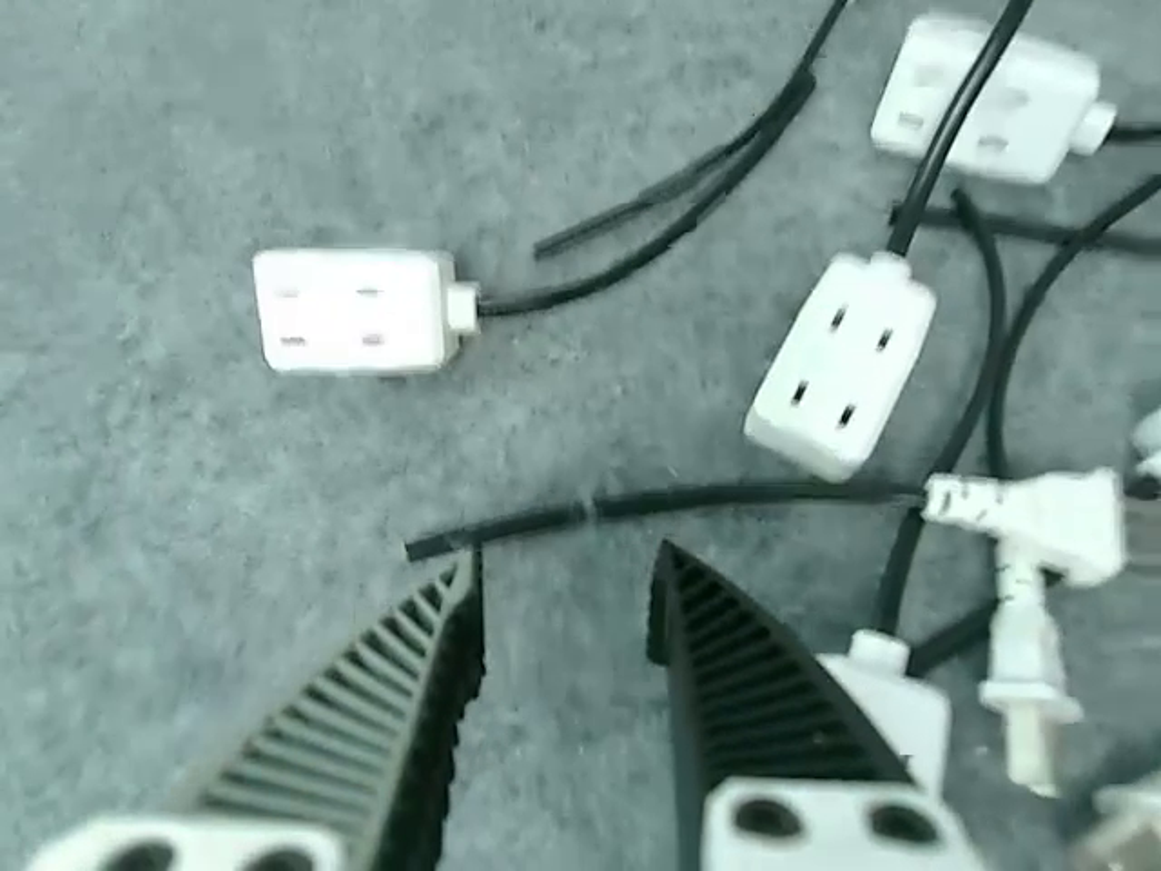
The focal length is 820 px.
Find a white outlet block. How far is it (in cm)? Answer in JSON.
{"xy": [354, 311], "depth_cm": 21.1}
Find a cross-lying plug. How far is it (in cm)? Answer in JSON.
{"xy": [1043, 518], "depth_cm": 17.9}
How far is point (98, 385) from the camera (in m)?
0.238
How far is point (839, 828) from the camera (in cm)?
7.2
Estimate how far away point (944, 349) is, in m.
0.216
